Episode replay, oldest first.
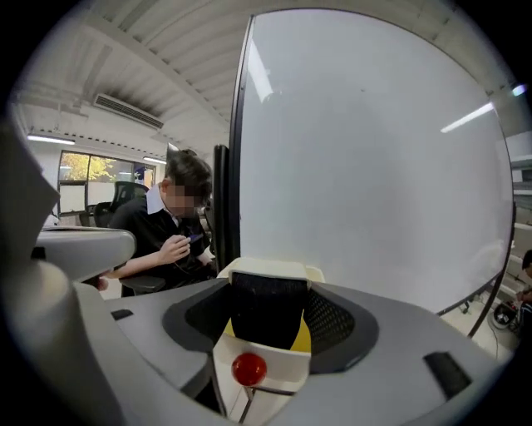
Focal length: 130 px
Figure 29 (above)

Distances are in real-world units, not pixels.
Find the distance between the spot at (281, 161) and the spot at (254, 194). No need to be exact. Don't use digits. fifty-seven millimetres
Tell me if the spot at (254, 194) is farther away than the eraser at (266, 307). yep
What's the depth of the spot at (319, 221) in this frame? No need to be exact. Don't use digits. one hundred fifty-three millimetres
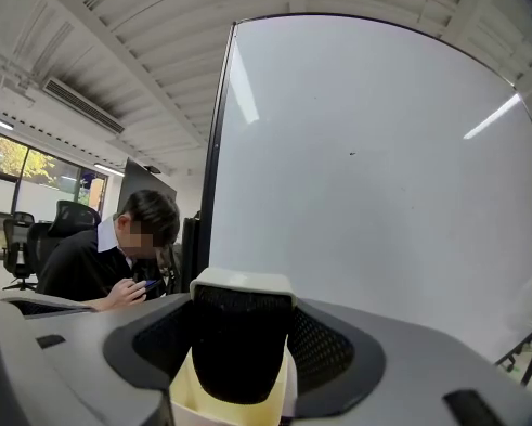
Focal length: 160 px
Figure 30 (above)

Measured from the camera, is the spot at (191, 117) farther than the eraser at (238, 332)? yep
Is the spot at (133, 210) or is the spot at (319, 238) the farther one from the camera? the spot at (133, 210)
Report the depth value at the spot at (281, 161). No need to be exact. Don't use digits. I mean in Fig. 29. one hundred sixty millimetres
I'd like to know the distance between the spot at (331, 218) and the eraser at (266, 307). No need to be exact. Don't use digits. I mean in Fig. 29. one hundred twenty-four millimetres
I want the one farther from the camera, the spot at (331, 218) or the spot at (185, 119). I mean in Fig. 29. the spot at (185, 119)
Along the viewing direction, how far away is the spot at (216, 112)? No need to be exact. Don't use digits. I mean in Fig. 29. two thousand four hundred eighty-eight millimetres
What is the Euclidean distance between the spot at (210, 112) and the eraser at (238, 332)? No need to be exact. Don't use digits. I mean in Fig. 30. three thousand five hundred eight millimetres
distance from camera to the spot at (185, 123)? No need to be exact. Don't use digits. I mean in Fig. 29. two thousand six hundred thirty-eight millimetres
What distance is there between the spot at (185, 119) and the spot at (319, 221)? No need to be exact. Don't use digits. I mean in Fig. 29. three thousand nine hundred seventy-eight millimetres
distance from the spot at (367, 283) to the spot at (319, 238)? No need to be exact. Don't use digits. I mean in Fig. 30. eighty-six millimetres
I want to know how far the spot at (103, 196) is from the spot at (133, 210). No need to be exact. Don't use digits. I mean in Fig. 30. five thousand three hundred eighty-eight millimetres
